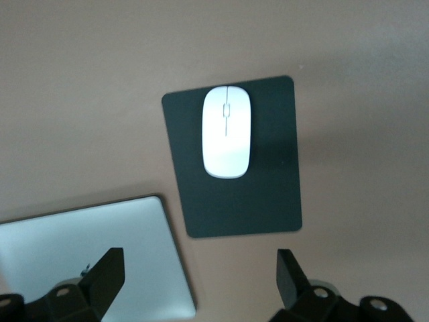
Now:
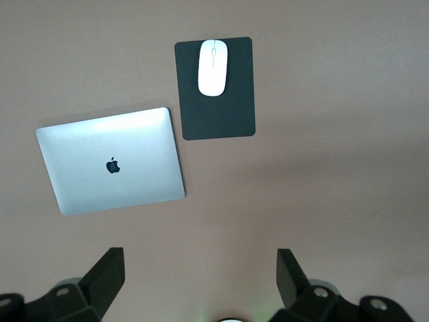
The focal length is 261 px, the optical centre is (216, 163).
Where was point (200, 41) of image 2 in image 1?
[204, 90]
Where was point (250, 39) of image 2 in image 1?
[290, 78]
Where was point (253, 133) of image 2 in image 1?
[299, 228]
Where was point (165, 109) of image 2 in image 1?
[156, 198]
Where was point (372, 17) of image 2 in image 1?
out of view
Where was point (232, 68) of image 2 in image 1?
[260, 129]
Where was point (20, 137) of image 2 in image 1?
out of view
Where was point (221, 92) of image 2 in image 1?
[244, 172]
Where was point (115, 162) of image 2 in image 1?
hidden
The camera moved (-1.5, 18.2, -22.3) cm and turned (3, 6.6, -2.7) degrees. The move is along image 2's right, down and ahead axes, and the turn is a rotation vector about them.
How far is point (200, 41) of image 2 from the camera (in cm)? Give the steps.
Match in image 1: (204, 90)
Lens distortion: small
Without the rotation = (204, 90) rotated by (-3, -6.6, 2.7) degrees = (177, 103)
Disparity in y = 103 - 41 = 62 px
Pixels from centre = 103 - 163 = -60 px
Depth = (focal length * move down - pixels from centre * move ahead) / disparity = (261 * 18.2 - (-60) * (-22.3)) / 62 = (4750.2 - 1338) / 62 = 3412.2 / 62 = 55.0 cm
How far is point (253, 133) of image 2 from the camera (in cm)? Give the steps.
Match in image 1: (299, 228)
Lens distortion: small
Without the rotation = (299, 228) rotated by (-3, -6.6, 2.7) degrees = (265, 244)
Disparity in y = 244 - 133 = 111 px
Pixels from centre = 244 - 163 = 81 px
Depth = (focal length * move down - pixels from centre * move ahead) / disparity = (261 * 18.2 - 81 * (-22.3)) / 111 = (4750.2 - (-1806.3)) / 111 = 6556.5 / 111 = 59.1 cm
